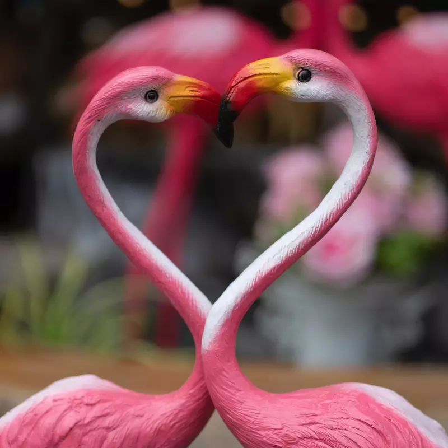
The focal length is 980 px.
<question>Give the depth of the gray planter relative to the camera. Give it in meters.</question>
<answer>1.41 m.</answer>
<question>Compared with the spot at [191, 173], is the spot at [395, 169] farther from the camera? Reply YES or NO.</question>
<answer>NO.</answer>
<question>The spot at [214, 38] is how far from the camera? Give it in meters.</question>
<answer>1.44 m.</answer>
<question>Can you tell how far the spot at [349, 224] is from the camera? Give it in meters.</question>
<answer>1.31 m.</answer>
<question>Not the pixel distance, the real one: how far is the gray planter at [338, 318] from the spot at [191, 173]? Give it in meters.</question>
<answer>0.38 m.</answer>
